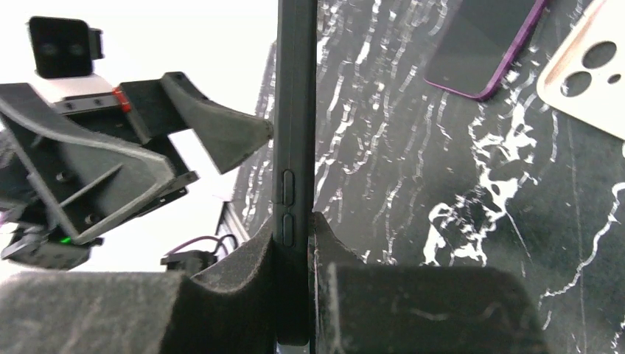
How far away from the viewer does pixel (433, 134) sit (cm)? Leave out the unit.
27.8

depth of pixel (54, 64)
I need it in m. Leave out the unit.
0.227

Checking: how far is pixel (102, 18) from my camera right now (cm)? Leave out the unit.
59.7

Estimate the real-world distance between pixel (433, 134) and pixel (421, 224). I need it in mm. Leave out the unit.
79

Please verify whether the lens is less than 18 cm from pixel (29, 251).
no

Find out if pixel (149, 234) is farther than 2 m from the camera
no

